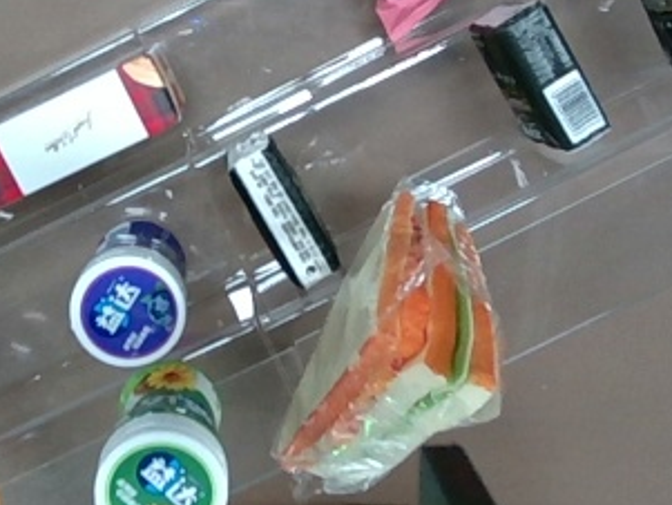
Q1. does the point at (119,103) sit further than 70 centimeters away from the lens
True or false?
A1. false

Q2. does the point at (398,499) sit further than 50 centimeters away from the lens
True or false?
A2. true

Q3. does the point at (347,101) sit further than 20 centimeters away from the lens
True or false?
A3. true

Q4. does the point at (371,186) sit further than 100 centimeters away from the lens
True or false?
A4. false

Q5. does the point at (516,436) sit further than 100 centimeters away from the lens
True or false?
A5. false

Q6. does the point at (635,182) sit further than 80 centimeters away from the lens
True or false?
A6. false

